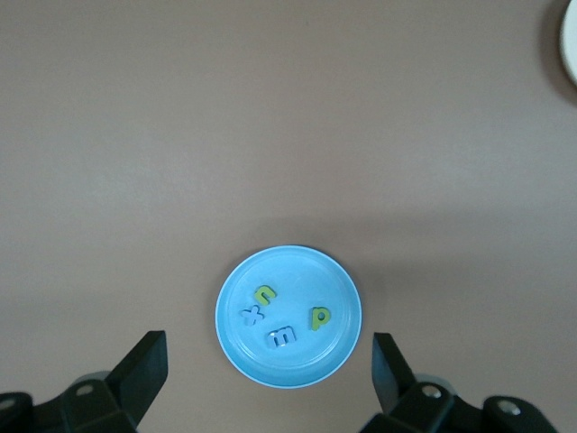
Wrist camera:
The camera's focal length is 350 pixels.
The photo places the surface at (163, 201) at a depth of forty-eight centimetres.
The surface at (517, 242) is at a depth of fifty-one centimetres.
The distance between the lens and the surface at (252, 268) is forty-nine centimetres.
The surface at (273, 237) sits forty-nine centimetres from the camera.
